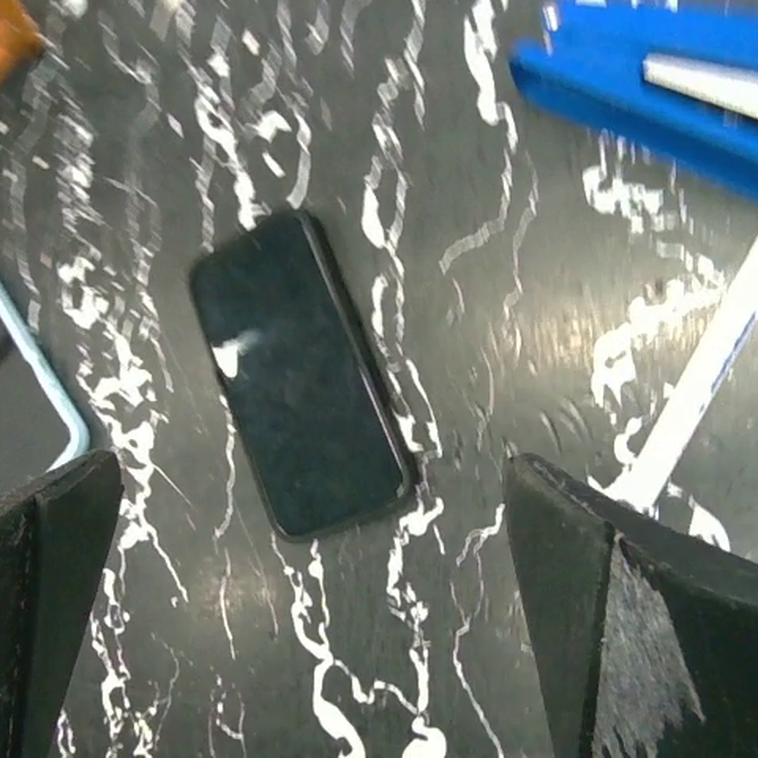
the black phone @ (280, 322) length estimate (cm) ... 15
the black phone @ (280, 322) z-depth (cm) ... 33
